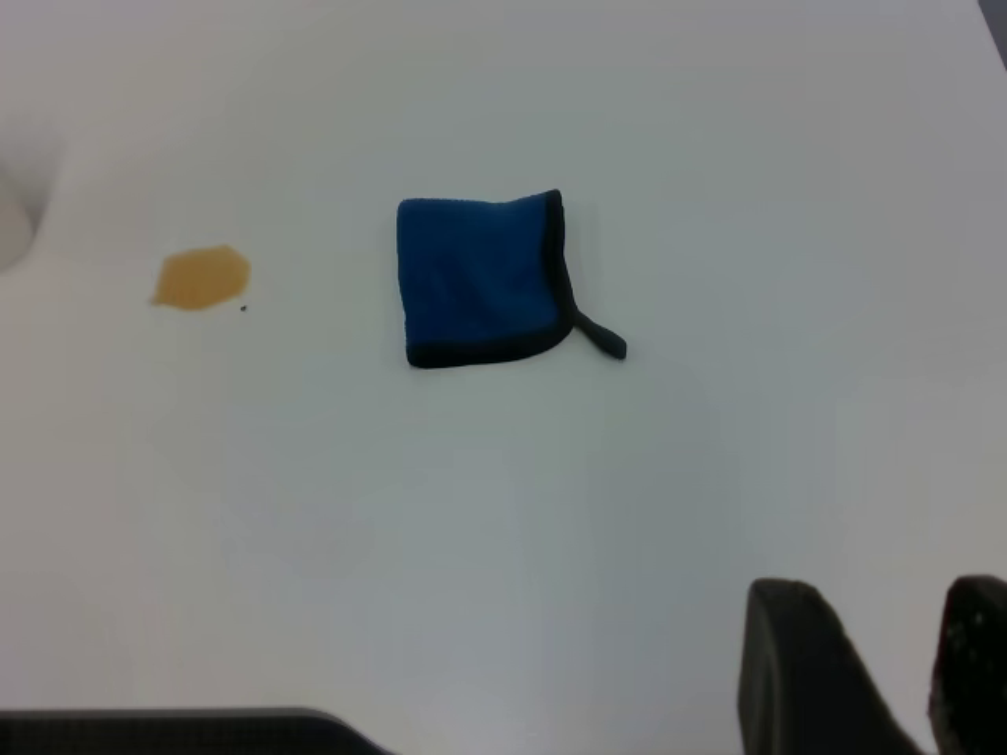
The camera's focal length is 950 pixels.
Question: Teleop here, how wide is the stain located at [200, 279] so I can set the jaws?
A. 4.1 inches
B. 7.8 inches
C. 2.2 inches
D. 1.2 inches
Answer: C. 2.2 inches

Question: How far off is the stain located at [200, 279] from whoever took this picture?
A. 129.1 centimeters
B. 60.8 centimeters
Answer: B. 60.8 centimeters

